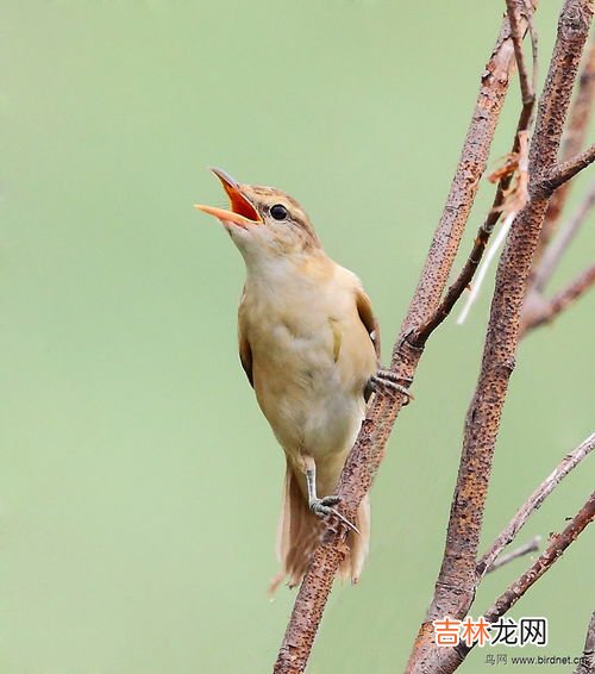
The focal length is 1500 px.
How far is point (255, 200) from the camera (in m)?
0.521
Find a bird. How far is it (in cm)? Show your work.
Location: (302, 364)
Edges: (274, 189), (342, 575)
Size in pixels = √((342 − 274)² + (575 − 189)²) = 392 px
Physical size ≈ 14.0 cm
Depth = focal length × physical size ÷ size in pixels = 1500 × 14.0 ÷ 392 = 53.6 cm
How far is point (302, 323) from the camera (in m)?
0.535
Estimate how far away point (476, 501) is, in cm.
38.5
